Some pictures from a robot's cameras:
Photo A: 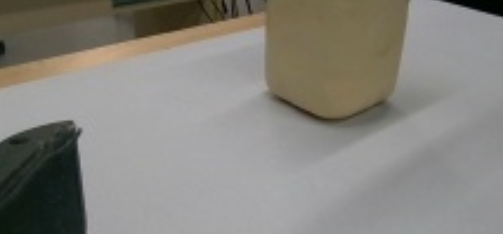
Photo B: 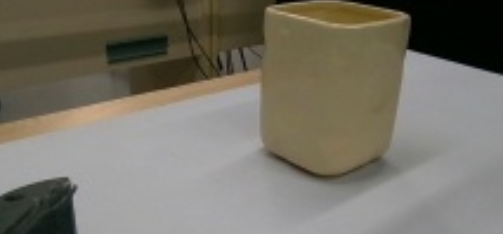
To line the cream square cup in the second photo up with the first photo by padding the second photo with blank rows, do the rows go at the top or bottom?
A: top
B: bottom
B
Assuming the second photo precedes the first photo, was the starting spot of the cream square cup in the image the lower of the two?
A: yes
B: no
A
